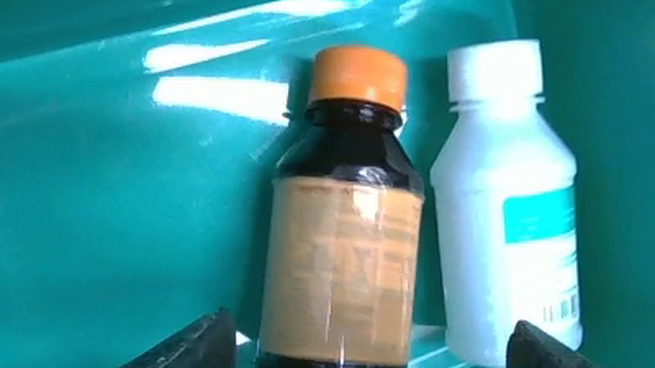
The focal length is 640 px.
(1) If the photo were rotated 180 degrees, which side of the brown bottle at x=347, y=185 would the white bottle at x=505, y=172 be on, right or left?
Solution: Left.
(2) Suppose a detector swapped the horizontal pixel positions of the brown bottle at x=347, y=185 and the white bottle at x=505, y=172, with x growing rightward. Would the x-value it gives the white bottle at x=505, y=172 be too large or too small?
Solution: Too small.
